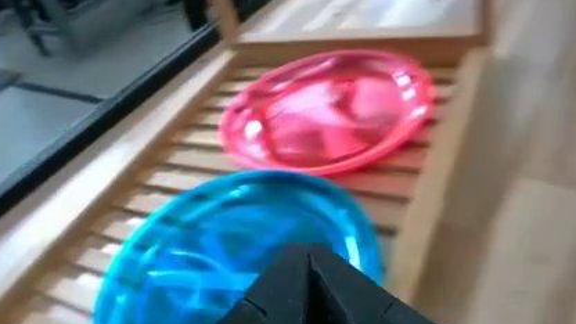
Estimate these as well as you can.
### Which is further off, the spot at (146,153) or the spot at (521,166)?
the spot at (146,153)

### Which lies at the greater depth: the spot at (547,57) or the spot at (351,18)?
the spot at (351,18)

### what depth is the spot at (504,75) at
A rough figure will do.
about 36 cm

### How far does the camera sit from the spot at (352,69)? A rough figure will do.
about 40 cm

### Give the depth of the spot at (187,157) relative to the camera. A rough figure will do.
about 38 cm

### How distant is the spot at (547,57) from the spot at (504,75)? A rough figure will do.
about 4 cm

